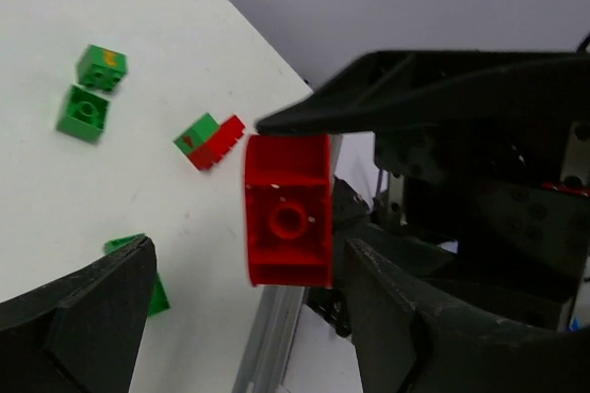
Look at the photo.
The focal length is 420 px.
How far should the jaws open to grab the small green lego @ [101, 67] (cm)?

4.0 cm

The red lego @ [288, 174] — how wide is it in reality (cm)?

3.1 cm

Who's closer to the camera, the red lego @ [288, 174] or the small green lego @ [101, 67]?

the red lego

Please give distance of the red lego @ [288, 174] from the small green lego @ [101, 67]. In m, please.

0.254 m

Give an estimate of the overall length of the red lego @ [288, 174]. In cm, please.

5.8 cm

